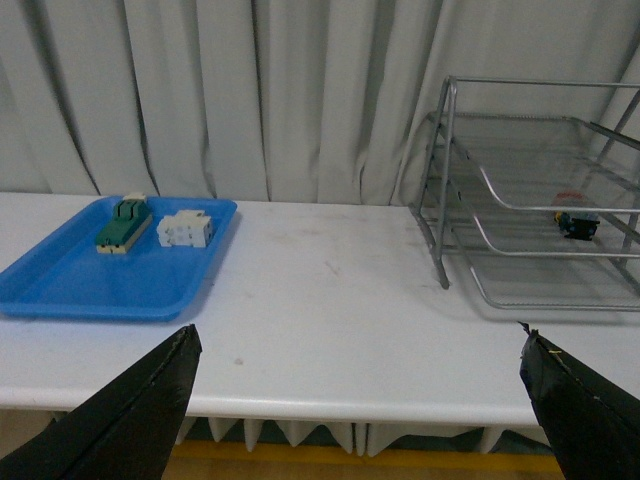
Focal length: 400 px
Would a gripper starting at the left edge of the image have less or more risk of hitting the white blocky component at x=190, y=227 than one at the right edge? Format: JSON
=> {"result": "more"}
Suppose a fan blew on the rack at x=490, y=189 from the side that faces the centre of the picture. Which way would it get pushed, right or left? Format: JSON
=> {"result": "right"}
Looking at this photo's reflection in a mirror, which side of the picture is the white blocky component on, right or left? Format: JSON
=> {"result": "right"}
